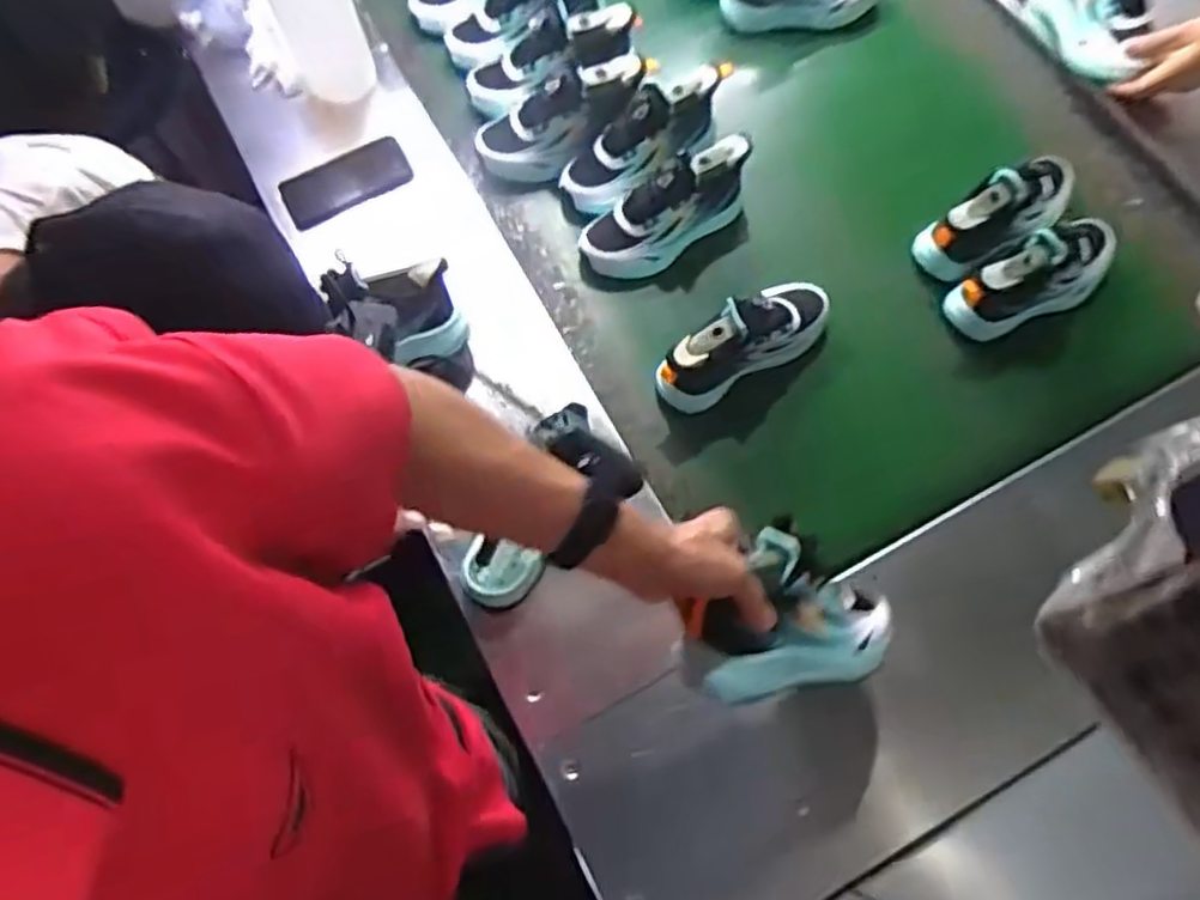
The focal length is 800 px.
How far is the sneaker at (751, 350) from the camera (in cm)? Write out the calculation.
Edges: (655, 390), (826, 292)
Real size across the view ≈ 21.9 cm
Apparent size = √((826 - 655)² + (390 - 292)²) = 197 px
Depth = focal length × real size / apparent size = 800 × 21.9 / 197 = 88.9 cm
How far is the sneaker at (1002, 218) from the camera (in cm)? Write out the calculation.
Edges: (915, 263), (1072, 166)
Real size across the view ≈ 21.7 cm
Apparent size = √((1072 - 915)² + (263 - 166)²) = 185 px
Depth = focal length × real size / apparent size = 800 × 21.7 / 185 = 93.8 cm
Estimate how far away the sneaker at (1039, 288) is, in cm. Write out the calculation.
Edges: (957, 333), (1114, 230)
Real size across the view ≈ 21.5 cm
Apparent size = √((1114 - 957)² + (333 - 230)²) = 188 px
Depth = focal length × real size / apparent size = 800 × 21.5 / 188 = 91.5 cm
